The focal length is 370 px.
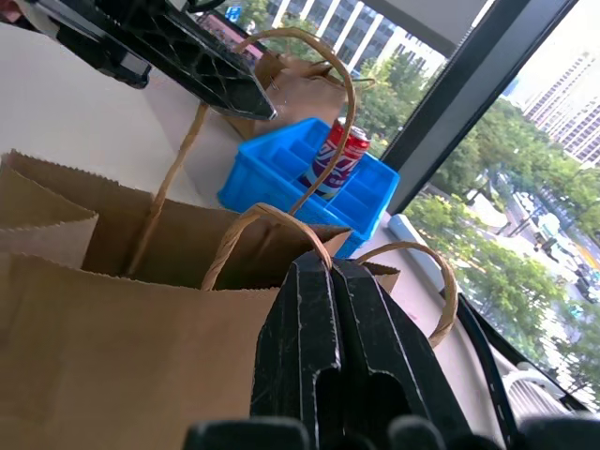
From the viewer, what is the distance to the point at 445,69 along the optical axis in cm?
63.2

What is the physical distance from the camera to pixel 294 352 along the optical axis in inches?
2.37

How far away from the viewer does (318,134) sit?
60.4 centimetres

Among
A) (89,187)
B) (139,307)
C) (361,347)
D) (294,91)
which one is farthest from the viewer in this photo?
(294,91)

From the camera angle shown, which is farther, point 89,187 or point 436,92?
point 436,92

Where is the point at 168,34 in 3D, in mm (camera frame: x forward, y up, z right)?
(144, 75, -50)

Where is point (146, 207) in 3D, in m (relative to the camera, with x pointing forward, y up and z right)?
(0.190, 0.009, -0.077)

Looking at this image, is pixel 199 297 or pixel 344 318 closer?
pixel 344 318

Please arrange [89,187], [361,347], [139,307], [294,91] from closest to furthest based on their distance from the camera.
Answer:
[361,347]
[139,307]
[89,187]
[294,91]

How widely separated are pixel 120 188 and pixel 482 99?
64.3 cm

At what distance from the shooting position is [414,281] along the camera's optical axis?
527mm

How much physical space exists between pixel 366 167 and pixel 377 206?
0.355 feet

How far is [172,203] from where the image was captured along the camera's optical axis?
0.632 ft

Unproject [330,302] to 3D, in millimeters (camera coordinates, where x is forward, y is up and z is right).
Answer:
(70, -15, 7)

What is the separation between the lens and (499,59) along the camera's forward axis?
1.942ft

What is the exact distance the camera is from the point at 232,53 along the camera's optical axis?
0.501ft

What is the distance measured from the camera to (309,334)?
63 millimetres

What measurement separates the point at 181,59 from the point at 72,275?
0.092 meters

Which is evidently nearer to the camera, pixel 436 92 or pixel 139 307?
pixel 139 307

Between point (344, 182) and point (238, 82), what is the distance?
399 mm

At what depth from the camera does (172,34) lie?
0.473ft

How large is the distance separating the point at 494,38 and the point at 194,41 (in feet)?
1.982

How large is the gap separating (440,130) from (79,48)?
0.635m
